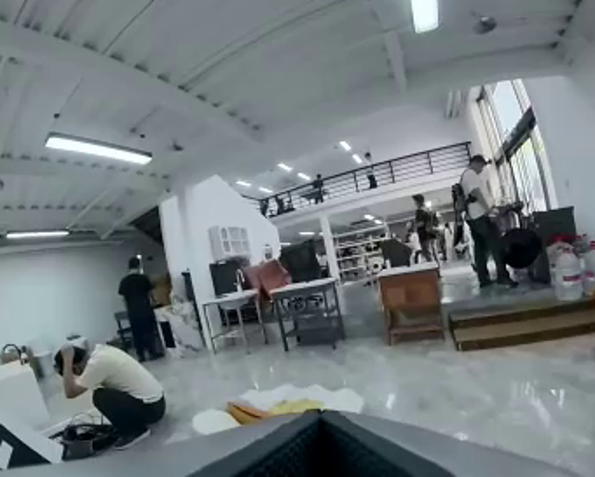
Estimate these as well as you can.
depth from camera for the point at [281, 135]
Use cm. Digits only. 357.6
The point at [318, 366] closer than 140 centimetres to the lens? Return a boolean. False
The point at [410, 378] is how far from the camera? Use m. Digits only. 1.745
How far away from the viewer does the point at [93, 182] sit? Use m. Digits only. 3.741
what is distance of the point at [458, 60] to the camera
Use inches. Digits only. 98.5
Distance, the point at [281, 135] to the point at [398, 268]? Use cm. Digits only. 232.6
